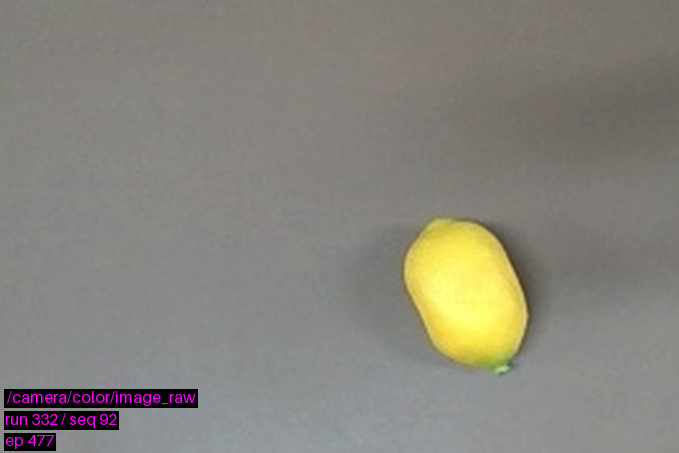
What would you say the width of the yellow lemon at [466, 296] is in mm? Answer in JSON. {"answer_mm": 61}
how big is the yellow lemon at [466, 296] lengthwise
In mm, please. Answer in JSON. {"answer_mm": 94}
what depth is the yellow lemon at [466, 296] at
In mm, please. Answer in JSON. {"answer_mm": 529}
